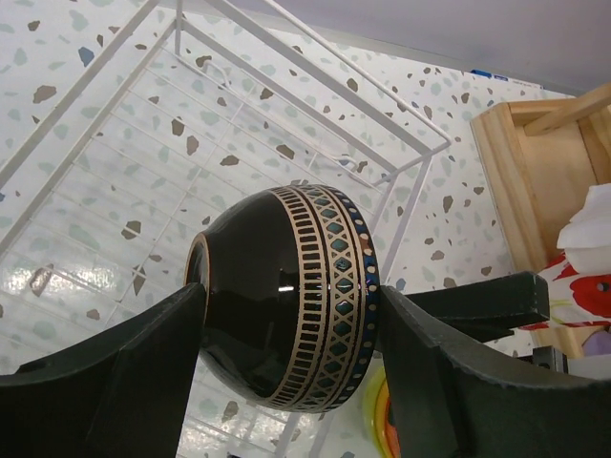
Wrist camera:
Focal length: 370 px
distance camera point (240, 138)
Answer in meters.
Depth: 0.391m.
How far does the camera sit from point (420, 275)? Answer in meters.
About 0.439m.
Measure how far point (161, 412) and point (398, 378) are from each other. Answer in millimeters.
70mm
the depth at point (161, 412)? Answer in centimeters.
About 10.3cm from the camera.
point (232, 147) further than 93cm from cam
no
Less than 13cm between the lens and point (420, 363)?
yes
